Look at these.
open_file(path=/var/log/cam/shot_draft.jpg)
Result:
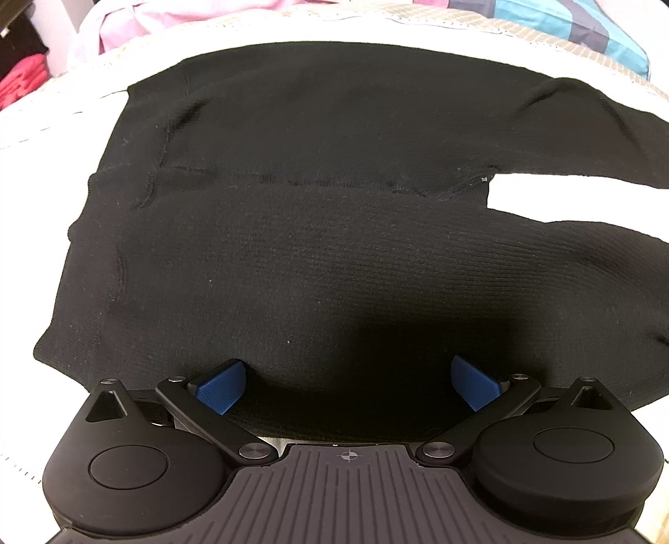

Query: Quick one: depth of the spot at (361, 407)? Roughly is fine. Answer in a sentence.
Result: The camera sees the spot at (361, 407) at a depth of 5 inches.
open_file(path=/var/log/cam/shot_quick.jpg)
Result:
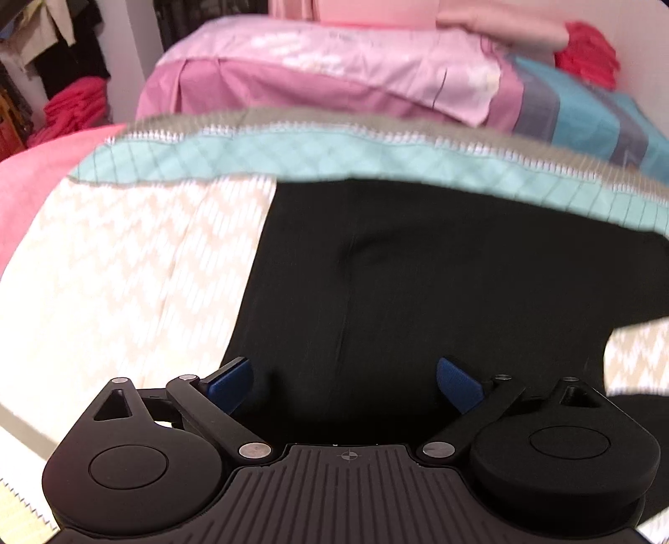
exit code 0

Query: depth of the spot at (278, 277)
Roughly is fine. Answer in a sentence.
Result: The distance from the camera to the spot at (278, 277) comes out to 9 inches.
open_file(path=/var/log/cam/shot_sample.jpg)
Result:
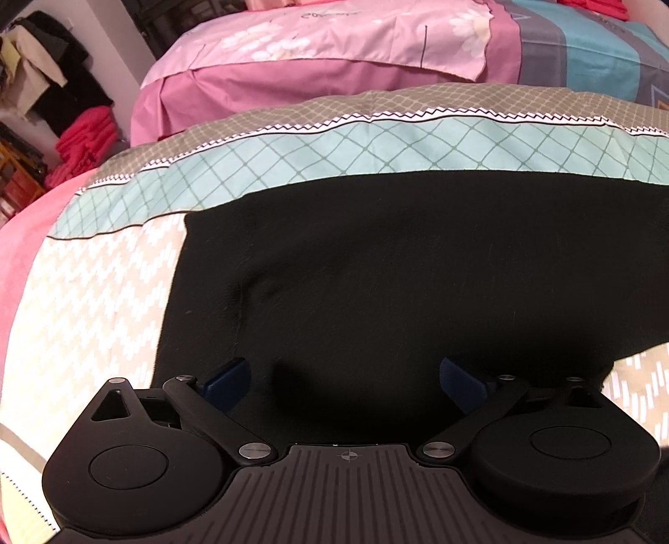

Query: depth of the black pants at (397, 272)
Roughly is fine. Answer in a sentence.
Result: Seen from the camera, the black pants at (397, 272) lie at a depth of 7 inches.
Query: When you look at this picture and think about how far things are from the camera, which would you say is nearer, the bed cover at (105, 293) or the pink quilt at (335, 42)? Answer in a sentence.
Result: Between the bed cover at (105, 293) and the pink quilt at (335, 42), the lens is nearest to the bed cover.
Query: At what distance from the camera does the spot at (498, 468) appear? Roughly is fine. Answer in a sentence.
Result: Looking through the camera, the spot at (498, 468) is about 2 inches away.
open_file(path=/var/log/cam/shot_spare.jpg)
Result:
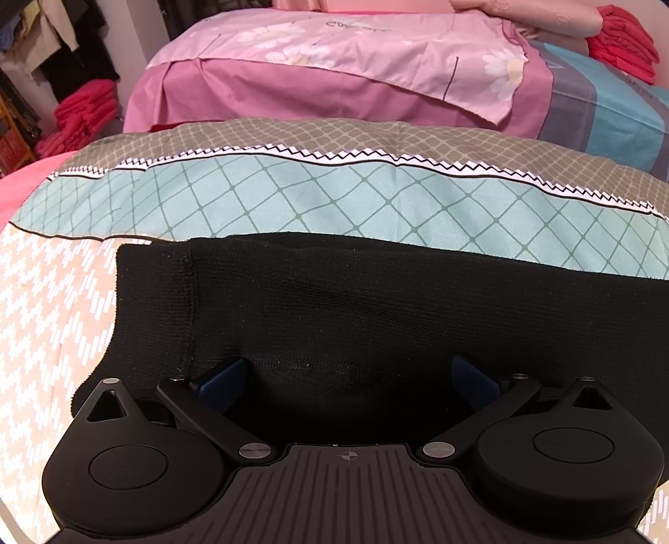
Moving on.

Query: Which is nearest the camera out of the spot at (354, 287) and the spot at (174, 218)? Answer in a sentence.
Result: Measured from the camera, the closer of the spot at (354, 287) and the spot at (174, 218) is the spot at (354, 287).
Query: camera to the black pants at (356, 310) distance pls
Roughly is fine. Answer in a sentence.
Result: The black pants at (356, 310) lie at roughly 6 inches from the camera.
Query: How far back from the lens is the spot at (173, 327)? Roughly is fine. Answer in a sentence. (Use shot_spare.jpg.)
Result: The scene depth at the spot at (173, 327) is 6 inches.
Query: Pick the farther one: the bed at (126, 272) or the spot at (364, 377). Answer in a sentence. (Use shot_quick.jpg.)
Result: Comparing the bed at (126, 272) with the spot at (364, 377), the object at greater depth is the bed at (126, 272).
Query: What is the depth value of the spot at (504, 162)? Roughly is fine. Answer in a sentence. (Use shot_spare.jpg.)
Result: In camera coordinates, the spot at (504, 162) has a depth of 8 inches.
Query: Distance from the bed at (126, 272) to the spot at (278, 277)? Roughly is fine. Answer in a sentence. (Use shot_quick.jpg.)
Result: From the spot at (278, 277) to the bed at (126, 272) it is 6 inches.
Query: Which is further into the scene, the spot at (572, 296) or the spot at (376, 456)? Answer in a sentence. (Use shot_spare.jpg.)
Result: Of the spot at (572, 296) and the spot at (376, 456), the more distant from the viewpoint is the spot at (572, 296).
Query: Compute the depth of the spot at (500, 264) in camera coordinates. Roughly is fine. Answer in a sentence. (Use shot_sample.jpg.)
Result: The spot at (500, 264) has a depth from the camera of 7 inches.
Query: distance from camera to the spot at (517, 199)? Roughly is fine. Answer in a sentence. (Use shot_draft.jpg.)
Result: Looking through the camera, the spot at (517, 199) is about 6 inches away.
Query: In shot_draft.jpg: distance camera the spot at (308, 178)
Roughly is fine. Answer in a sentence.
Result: The estimated depth of the spot at (308, 178) from the camera is 6 inches.
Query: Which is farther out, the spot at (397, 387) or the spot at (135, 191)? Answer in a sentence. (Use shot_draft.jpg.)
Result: Of the two, the spot at (397, 387) and the spot at (135, 191), the farther is the spot at (135, 191).
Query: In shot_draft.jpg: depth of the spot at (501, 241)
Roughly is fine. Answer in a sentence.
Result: The spot at (501, 241) is at a depth of 5 inches.
